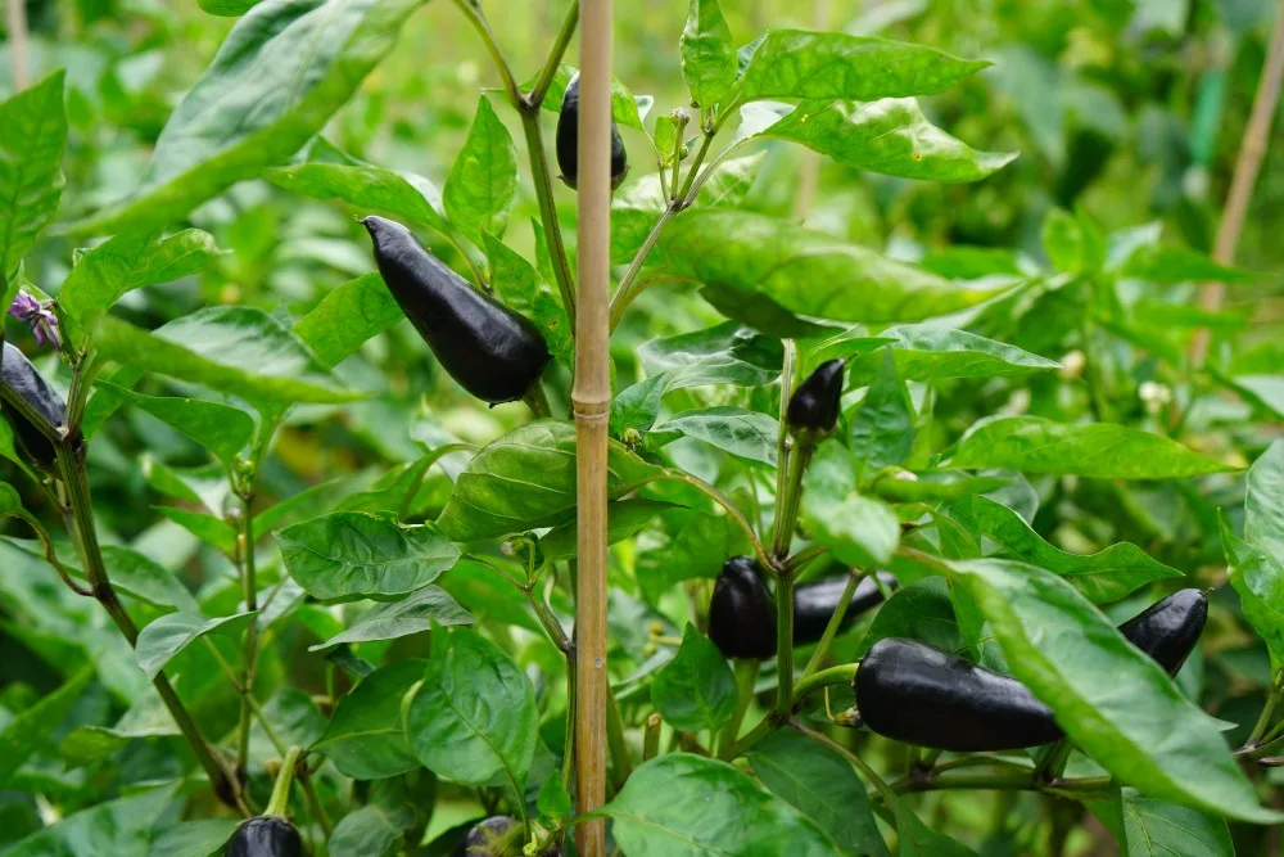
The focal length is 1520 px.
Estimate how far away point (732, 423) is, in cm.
45.0
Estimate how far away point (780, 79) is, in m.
0.42
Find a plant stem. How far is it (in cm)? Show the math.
Location: (126, 623)
Opposite edges: (54, 446), (247, 816)
Size in pixels = √((247 - 54)² + (816 - 446)²) = 417 px
True size ≈ 13.2 cm
Distance from the camera = focal length · true size / size in pixels = 1520 · 13.2 / 417 = 48.1 cm
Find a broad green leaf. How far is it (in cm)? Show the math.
Location: (808, 270)
Opposite edges: (661, 239), (993, 296)
Size in pixels = √((993 - 661)² + (296 - 239)²) = 337 px
True size ≈ 8.3 cm
Distance from the camera = focal length · true size / size in pixels = 1520 · 8.3 / 337 = 37.4 cm
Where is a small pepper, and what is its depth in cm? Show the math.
Location: (948, 702)
Opposite edges: (858, 676), (1061, 733)
Size in pixels = √((1061 - 858)² + (733 - 676)²) = 211 px
True size ≈ 5.8 cm
Distance from the camera = focal length · true size / size in pixels = 1520 · 5.8 / 211 = 41.8 cm
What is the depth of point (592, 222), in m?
0.39
